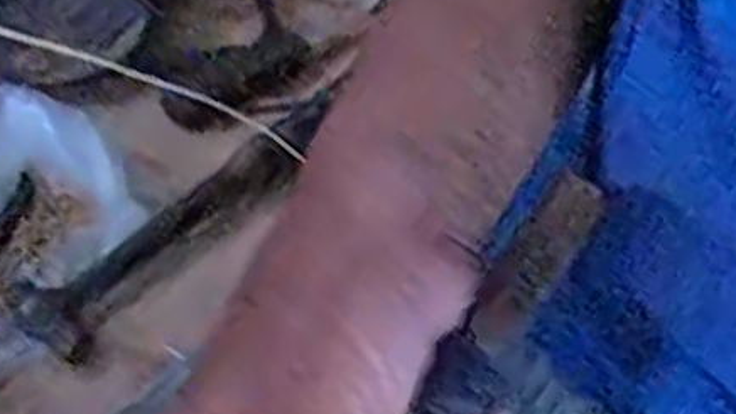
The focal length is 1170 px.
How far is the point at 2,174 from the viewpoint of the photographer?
1.901 feet

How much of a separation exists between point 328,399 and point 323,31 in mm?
472

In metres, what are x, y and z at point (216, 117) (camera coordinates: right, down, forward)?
(-0.082, -0.048, 0.637)

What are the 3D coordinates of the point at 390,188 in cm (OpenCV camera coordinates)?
(0.6, -0.4, 28.4)

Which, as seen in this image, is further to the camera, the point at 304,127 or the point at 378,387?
the point at 304,127

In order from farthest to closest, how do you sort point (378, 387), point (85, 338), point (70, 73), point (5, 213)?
point (70, 73) > point (5, 213) > point (85, 338) > point (378, 387)

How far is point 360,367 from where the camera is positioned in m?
0.265

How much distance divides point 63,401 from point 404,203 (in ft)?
0.908

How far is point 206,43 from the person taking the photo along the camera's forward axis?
706 mm

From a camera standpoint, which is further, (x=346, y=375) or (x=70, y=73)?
(x=70, y=73)

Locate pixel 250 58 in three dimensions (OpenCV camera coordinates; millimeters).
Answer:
(-69, -87, 695)

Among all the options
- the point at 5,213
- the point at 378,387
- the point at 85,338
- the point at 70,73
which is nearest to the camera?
the point at 378,387

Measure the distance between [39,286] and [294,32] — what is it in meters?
0.238

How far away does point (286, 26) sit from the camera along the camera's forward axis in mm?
708

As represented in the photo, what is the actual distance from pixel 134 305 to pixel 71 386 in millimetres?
49

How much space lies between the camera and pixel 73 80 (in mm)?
640

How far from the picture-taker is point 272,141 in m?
0.596

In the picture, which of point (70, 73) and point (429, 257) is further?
point (70, 73)

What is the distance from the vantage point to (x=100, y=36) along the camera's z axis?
721mm

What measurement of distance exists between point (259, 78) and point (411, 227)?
0.423m

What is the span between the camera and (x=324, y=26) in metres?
0.712

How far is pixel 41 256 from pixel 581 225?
32.0 centimetres

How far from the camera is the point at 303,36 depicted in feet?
2.322
